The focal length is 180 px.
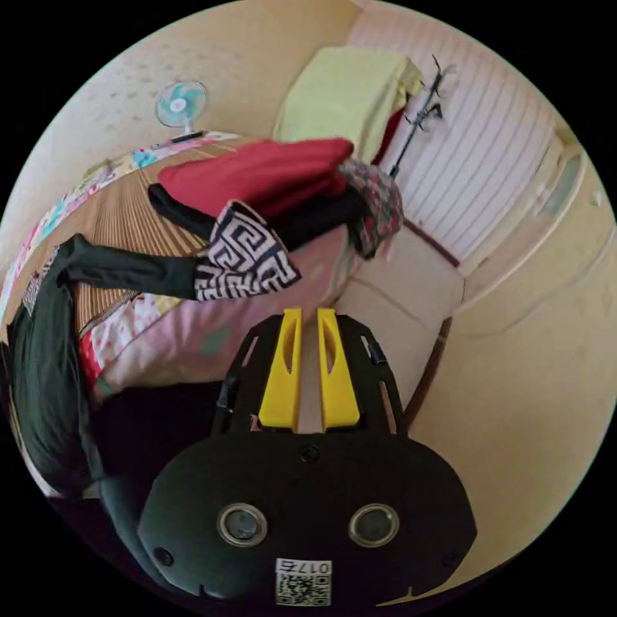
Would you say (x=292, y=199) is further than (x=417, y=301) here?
No

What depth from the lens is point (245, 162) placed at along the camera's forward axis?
189 millimetres

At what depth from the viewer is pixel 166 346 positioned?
212 millimetres

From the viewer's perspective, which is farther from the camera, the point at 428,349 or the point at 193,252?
the point at 428,349

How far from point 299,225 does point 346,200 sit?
5.49 inches

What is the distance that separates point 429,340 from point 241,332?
1.444 meters

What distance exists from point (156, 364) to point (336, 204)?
435mm

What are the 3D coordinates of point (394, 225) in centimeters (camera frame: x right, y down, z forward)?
(29.9, -30.7, 53.7)

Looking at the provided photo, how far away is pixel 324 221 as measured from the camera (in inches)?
12.62

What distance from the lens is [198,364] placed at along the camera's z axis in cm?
31.5

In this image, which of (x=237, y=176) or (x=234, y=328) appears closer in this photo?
(x=237, y=176)

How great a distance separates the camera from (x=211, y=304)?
0.247 metres

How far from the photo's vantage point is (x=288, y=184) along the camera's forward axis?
21.9 centimetres

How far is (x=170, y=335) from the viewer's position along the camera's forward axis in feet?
0.697

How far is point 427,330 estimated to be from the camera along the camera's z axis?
1.282 m

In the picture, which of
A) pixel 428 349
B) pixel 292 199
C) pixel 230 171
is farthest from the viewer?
pixel 428 349

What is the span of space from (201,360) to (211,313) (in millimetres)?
124

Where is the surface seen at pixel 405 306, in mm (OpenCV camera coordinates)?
(787, -57, 1329)

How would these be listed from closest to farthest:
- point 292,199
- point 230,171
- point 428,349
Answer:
point 230,171
point 292,199
point 428,349

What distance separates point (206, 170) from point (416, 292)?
163.1cm

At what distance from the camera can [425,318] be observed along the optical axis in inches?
51.98

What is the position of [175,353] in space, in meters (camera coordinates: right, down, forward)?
(-0.210, 0.063, 0.234)

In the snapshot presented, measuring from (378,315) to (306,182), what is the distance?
1.176m
